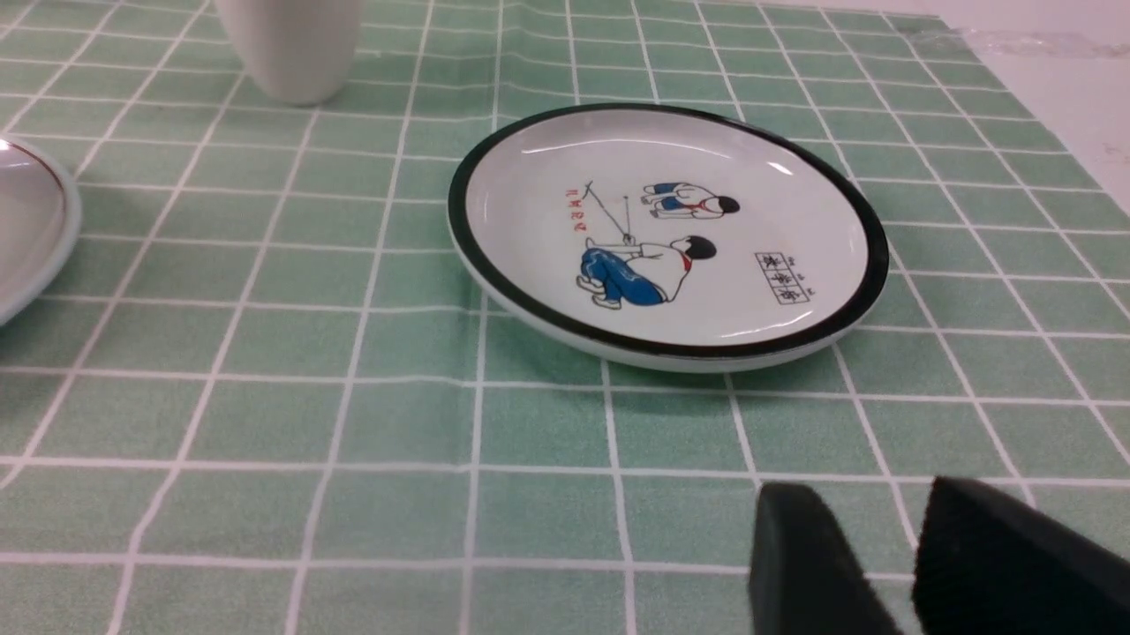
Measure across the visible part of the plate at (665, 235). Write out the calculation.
Actual size ≈ 18.8 cm
Edges: (449, 207), (887, 269)
Size in pixels = √((887 − 449)² + (269 − 207)²) = 442 px
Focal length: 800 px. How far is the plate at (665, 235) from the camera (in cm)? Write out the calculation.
Distance from the camera = focal length × actual size / size in pixels = 800 × 18.8 / 442 = 34.0 cm
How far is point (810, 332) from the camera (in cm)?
31.1
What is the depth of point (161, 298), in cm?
32.0
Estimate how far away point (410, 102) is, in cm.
45.2
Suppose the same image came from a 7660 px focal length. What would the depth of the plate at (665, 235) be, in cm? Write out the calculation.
Distance from the camera = focal length × actual size / size in pixels = 7660 × 18.8 / 442 = 325.8 cm
